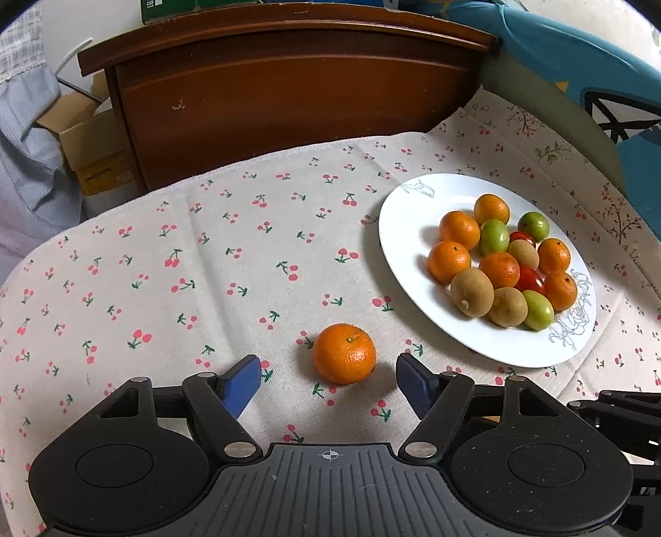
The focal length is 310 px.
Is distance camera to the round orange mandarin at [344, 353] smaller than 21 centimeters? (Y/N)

Y

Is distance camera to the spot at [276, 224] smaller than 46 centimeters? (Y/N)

Y

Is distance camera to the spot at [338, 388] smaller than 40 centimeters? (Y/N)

Y

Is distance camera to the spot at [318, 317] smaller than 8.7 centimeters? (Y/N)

N

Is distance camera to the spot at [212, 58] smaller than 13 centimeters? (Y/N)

N

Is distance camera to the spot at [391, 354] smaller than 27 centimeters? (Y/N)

Y

